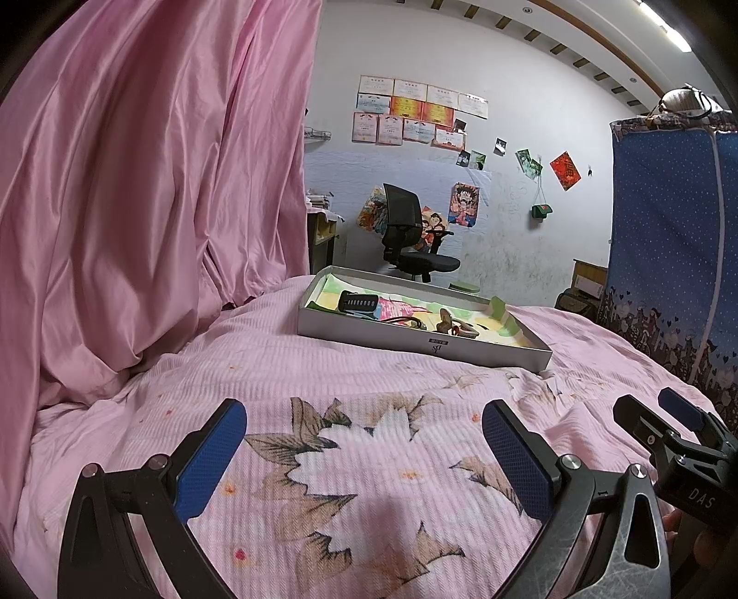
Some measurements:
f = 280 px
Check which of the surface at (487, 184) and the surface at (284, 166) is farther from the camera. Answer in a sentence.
Of the two, the surface at (487, 184) and the surface at (284, 166), the farther is the surface at (487, 184).
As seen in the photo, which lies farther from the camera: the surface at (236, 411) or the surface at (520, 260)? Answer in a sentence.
As for the surface at (236, 411) and the surface at (520, 260), the farther away is the surface at (520, 260).
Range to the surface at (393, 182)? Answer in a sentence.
The camera is separated from the surface at (393, 182) by 6.9 feet.
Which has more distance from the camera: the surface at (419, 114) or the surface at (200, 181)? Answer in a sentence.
Of the surface at (200, 181) and the surface at (419, 114), the more remote from the camera is the surface at (419, 114).
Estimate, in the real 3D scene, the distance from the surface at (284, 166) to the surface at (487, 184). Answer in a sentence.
The surface at (284, 166) and the surface at (487, 184) sit about 6.0 feet from each other.
